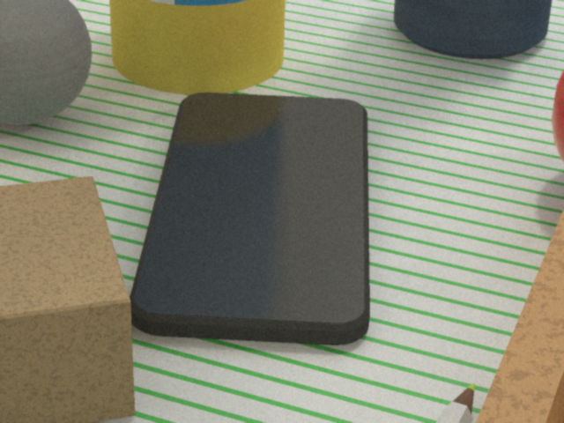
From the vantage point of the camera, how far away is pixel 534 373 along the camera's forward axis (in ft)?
0.89

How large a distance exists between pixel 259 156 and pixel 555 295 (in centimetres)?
20.5

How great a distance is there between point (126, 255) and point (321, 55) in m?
0.18

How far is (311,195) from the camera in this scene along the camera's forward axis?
46.1 centimetres

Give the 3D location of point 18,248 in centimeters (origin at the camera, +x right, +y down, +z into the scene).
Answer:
(-7.5, 1.0, 36.8)

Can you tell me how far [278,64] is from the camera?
1.849ft

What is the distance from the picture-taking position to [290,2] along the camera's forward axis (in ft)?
2.07

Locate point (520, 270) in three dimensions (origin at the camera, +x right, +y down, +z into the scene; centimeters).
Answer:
(8.1, 2.0, 43.9)

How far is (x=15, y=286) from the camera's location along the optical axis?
35.2 cm

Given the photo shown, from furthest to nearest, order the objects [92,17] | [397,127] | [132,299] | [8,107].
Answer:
[92,17] > [397,127] > [8,107] > [132,299]

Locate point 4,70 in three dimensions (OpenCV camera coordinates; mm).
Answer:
(-103, -53, 482)

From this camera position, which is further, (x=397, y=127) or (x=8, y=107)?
(x=397, y=127)

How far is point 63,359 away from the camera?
1.156 ft

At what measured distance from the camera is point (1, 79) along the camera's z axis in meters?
0.48

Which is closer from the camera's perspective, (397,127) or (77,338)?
(77,338)

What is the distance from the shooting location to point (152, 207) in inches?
18.38

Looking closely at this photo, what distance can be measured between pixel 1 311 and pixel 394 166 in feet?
0.65

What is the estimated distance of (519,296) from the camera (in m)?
0.43

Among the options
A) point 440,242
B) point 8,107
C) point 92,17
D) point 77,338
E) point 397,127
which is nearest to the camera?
point 77,338

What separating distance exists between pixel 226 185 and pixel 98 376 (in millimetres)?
124

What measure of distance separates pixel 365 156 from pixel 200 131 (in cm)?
6.5

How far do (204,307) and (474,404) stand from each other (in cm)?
8.7

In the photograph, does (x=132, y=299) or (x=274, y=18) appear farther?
(x=274, y=18)
